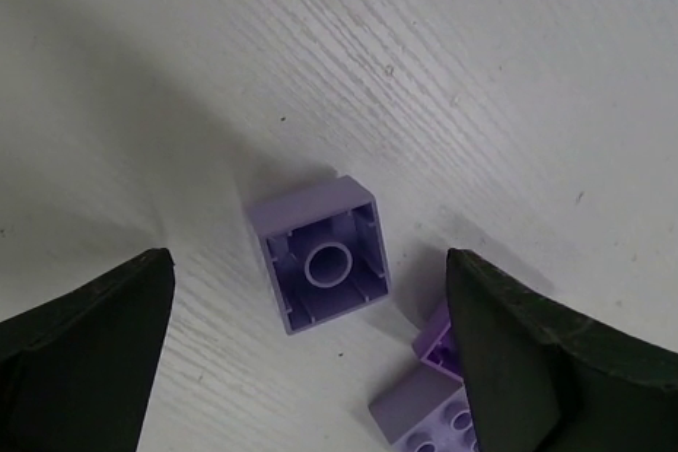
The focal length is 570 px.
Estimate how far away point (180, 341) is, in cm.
16.8
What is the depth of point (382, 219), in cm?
17.7
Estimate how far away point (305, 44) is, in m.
0.151
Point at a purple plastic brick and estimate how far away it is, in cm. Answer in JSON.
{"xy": [318, 234], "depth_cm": 15.4}
